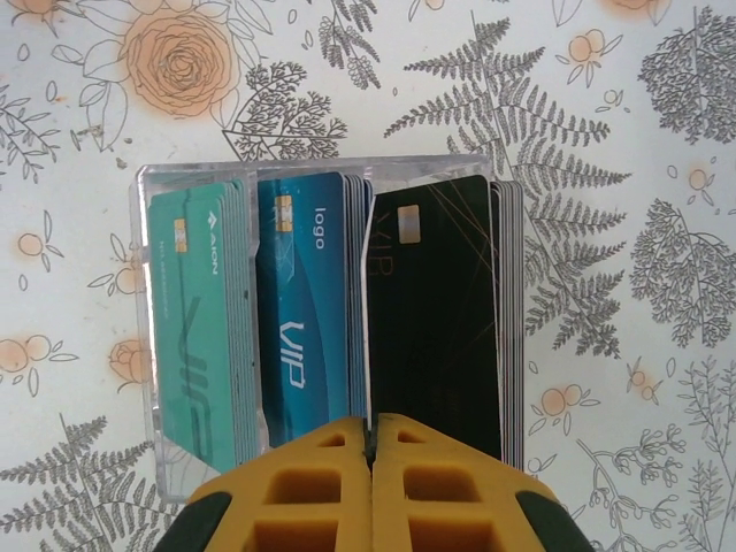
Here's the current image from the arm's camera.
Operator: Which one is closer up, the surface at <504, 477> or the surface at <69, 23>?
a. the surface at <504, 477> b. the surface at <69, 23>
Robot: a
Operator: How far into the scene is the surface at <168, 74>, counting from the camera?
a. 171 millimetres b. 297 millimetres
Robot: a
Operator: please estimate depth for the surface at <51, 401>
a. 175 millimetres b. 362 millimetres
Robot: a
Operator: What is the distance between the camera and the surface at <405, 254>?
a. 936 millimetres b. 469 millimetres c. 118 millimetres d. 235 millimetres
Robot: c
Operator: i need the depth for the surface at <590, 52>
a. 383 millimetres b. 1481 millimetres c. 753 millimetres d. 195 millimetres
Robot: d
